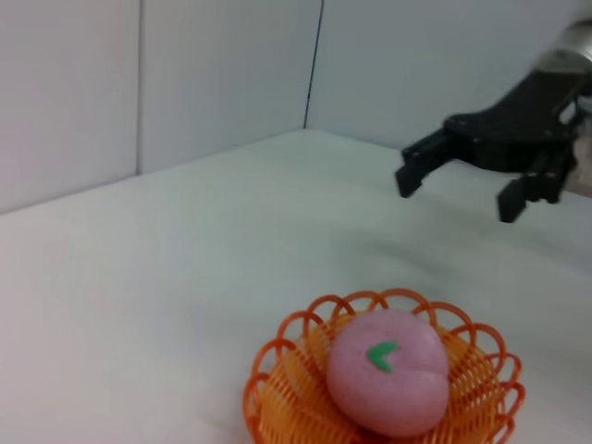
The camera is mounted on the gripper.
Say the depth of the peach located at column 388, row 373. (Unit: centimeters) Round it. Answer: Close to 28 cm.
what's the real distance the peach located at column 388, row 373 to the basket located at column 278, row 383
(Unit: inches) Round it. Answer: Somewhere around 2 in.
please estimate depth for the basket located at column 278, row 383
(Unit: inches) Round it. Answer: Looks like 11 in.
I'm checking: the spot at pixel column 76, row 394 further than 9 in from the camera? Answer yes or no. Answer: Yes
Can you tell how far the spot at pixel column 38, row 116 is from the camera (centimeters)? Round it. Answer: It's about 49 cm away.
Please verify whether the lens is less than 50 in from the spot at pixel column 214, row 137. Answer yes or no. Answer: Yes
